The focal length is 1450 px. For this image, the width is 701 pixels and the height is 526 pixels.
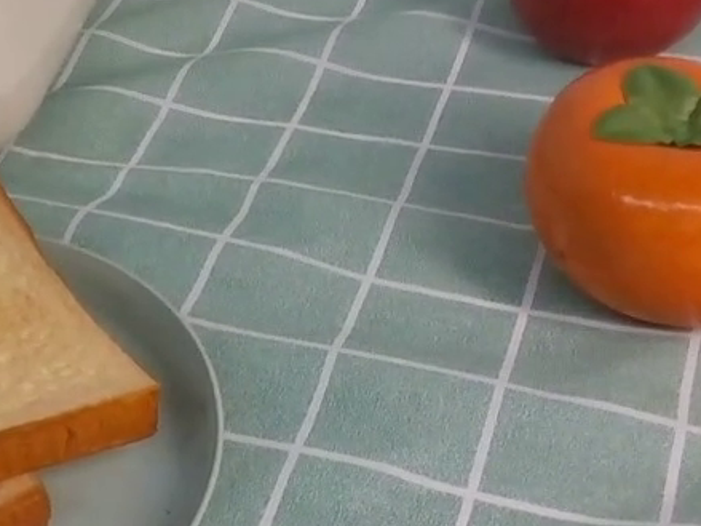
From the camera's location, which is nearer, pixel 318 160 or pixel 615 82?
pixel 615 82

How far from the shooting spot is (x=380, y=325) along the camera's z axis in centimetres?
45.1

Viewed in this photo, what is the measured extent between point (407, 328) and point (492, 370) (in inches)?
1.21

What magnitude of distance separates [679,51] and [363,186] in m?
0.149

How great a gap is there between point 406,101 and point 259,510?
0.687 ft

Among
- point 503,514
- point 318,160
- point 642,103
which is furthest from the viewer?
point 318,160

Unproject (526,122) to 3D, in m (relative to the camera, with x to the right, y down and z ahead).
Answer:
(0.062, -0.050, 0.541)

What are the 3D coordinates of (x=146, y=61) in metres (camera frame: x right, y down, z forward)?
(-0.080, -0.080, 0.570)

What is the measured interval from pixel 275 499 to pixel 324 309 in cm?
8.1

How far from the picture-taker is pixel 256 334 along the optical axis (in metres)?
0.444

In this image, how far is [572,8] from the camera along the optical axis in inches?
21.41

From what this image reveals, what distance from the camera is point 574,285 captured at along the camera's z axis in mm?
467

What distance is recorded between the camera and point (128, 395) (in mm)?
378

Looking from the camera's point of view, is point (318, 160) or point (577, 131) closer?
point (577, 131)

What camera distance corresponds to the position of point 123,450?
0.399 meters

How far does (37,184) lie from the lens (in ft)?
1.654

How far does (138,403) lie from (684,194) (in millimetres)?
160

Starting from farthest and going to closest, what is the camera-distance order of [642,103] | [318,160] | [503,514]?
1. [318,160]
2. [642,103]
3. [503,514]

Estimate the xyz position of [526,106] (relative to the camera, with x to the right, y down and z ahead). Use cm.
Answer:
(6.3, -5.7, 54.8)

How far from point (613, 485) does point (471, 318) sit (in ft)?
0.244

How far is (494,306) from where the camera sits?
1.508 ft

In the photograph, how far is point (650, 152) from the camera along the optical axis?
1.397 feet

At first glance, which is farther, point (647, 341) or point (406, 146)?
point (406, 146)
